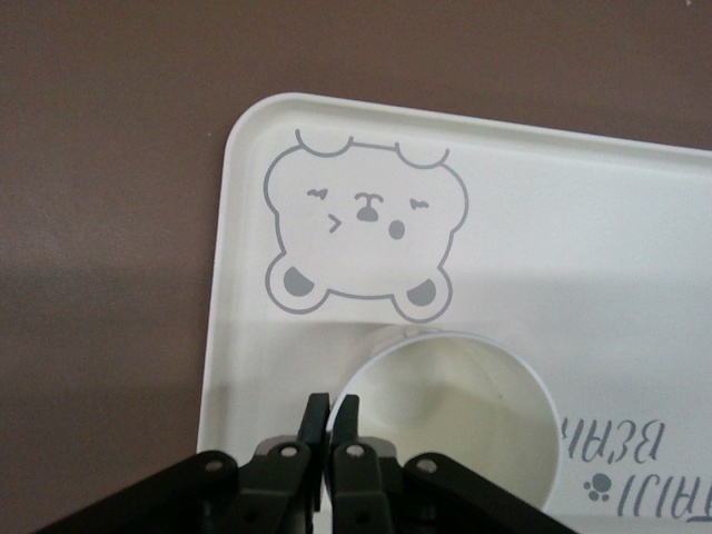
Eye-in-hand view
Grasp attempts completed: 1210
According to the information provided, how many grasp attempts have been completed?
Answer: 1210 grasp attempts
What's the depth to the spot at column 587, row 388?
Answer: Around 230 millimetres
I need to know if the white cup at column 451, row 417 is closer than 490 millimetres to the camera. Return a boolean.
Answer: True
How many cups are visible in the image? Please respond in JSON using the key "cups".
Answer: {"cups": 1}
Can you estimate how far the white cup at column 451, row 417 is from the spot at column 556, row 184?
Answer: Around 133 millimetres
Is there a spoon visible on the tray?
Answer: No, there is no spoon visible on the tray.
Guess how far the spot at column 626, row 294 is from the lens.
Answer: Around 233 millimetres
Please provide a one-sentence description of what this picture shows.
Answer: A black gripper is positioned at the rim of a white cup that rests on a white tray decorated with a grey cartoon bear and lettering, all upon a brown surface.
